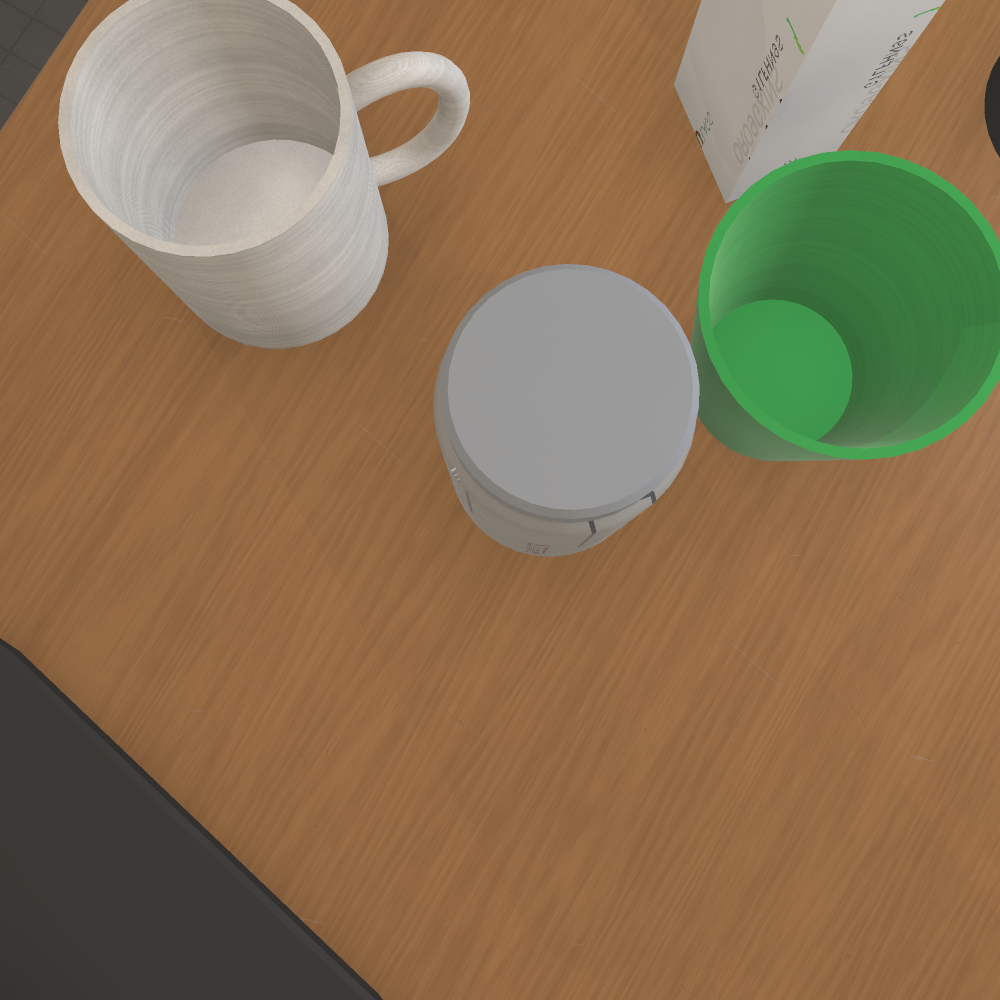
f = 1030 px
Prompt: Estimate the camera's range to pixel (822, 253). Give it in centimeters. Roughly is fine. Just the number.
Response: 34

Prompt: Which of pixel (457, 850) or the jar at (564, 407) is the shorter distance from the camera?
Response: jar at (564, 407)

Prompt: How far does the camera sit from the cup at (846, 312) (centimeters)? Roughly is fine. Just the number.
Response: 36

Prompt: Camera-to-mug at (243, 157) range (centimeters)? Roughly is fine. Just the number.
Response: 38

